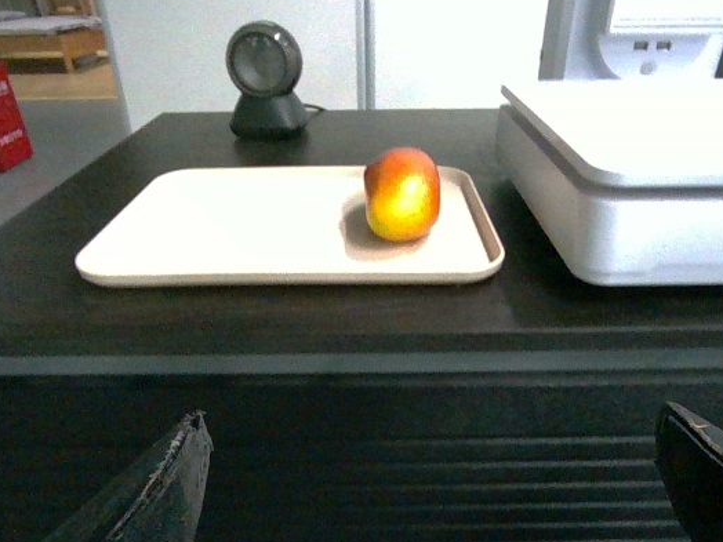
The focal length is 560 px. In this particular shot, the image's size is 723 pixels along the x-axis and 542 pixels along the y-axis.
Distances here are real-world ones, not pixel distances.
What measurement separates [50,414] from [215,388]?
0.113m

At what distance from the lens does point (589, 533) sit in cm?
39.0

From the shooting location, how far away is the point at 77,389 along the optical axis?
1.158 feet

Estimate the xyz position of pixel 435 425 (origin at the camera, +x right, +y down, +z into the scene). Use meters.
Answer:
(0.047, 0.099, 0.350)

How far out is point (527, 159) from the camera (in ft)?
1.464

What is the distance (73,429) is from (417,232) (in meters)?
0.270

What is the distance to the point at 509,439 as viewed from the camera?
0.354 metres

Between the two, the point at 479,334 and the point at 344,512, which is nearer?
the point at 479,334

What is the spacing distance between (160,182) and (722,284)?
0.476 metres

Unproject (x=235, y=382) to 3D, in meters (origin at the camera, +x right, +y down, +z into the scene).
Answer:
(-0.078, 0.070, 0.345)

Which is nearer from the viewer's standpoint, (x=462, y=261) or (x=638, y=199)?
(x=638, y=199)

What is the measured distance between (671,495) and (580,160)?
10.82 inches

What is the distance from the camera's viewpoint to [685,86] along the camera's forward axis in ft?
1.684

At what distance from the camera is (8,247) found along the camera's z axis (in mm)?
450

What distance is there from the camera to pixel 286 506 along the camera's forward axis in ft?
1.236

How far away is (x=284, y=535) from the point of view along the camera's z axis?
38.9 centimetres

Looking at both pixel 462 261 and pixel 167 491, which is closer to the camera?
pixel 167 491
